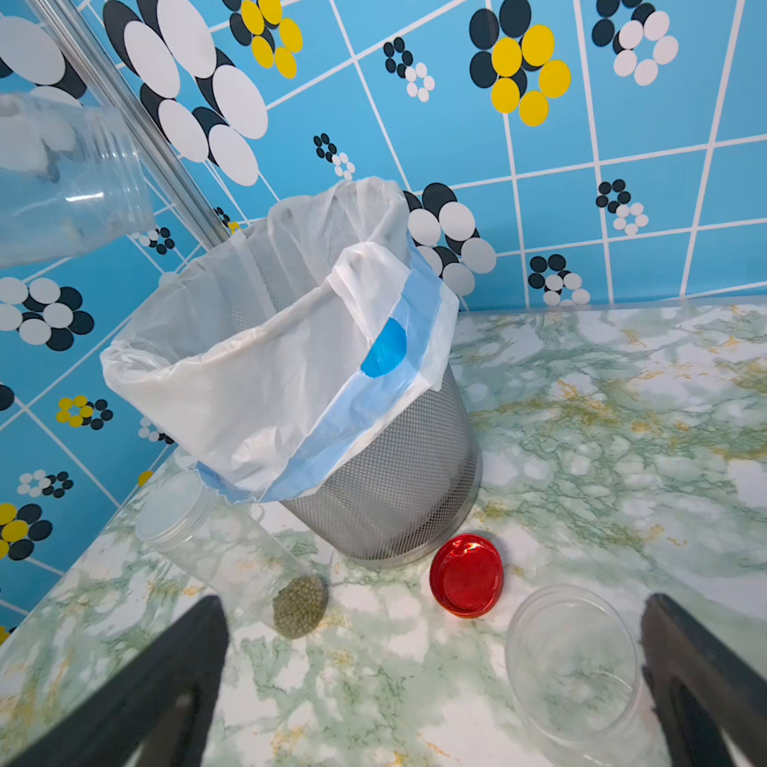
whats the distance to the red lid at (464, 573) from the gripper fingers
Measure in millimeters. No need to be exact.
306 millimeters
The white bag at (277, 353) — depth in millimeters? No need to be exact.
238 millimeters
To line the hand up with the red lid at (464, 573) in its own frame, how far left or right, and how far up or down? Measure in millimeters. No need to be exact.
35 millimeters right; 226 millimeters down
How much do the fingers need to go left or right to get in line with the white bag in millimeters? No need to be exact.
83 millimeters left
